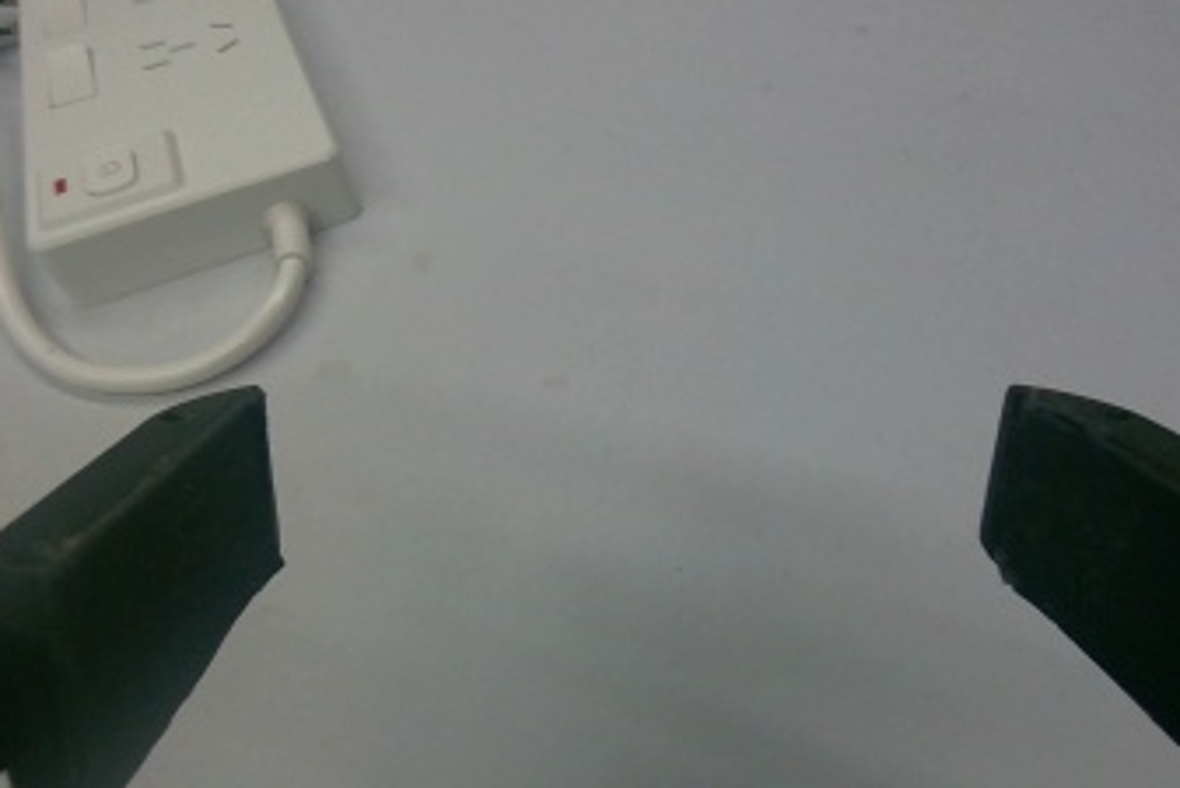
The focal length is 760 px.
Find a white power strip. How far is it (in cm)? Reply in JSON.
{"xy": [176, 131], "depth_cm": 22.4}
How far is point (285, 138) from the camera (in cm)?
22.0
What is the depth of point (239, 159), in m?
0.22
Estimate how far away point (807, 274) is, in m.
0.21
